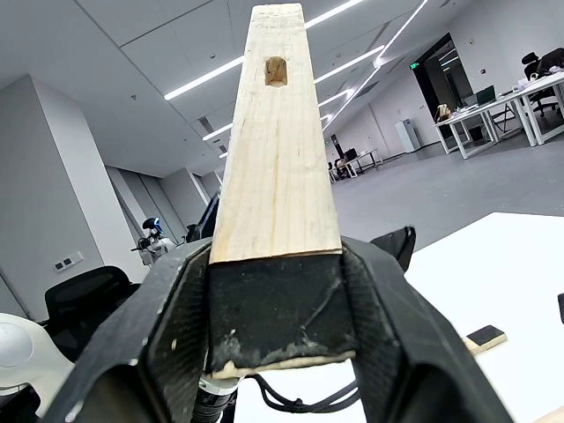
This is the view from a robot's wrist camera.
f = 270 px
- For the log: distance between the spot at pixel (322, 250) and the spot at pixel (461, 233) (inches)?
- 27.9 inches.
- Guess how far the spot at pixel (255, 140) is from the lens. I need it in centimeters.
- 10.4 centimeters.
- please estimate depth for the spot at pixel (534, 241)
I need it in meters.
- 0.487 meters.
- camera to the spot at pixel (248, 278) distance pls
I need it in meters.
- 0.076 meters.
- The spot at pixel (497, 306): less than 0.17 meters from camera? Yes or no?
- No.
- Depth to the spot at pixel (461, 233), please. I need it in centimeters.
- 64.5 centimeters.
